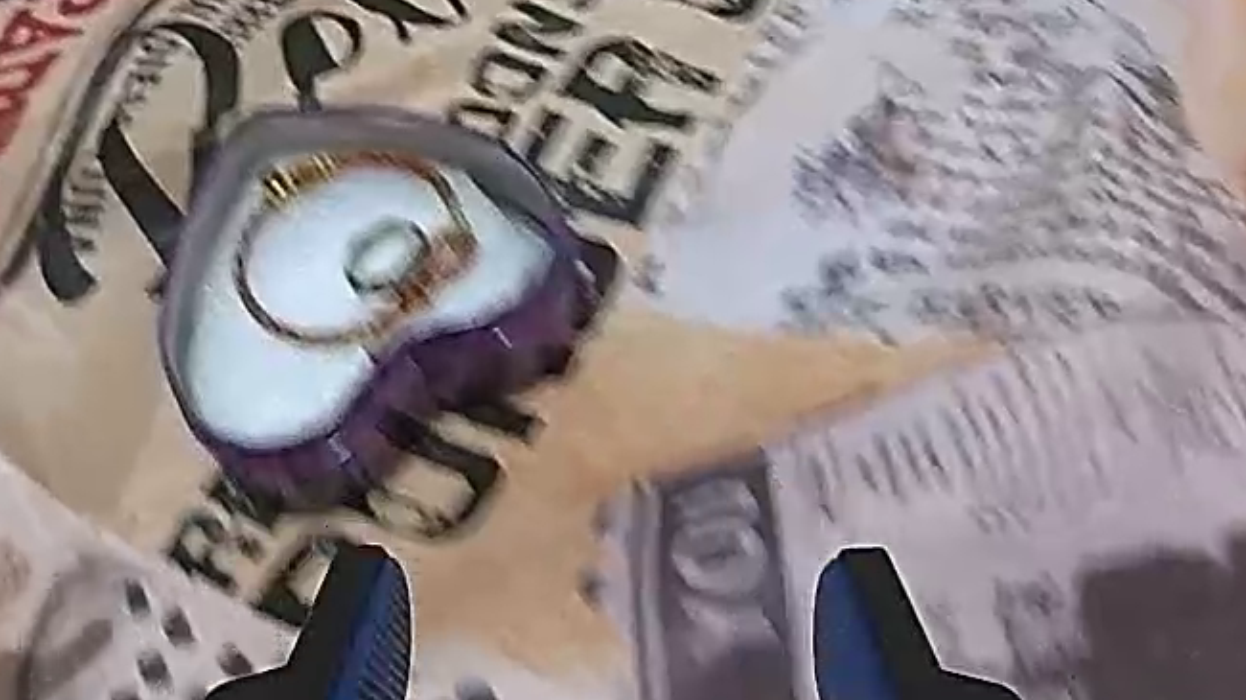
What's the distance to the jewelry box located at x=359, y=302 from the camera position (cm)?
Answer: 27.8 cm
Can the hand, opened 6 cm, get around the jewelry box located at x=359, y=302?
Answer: nope
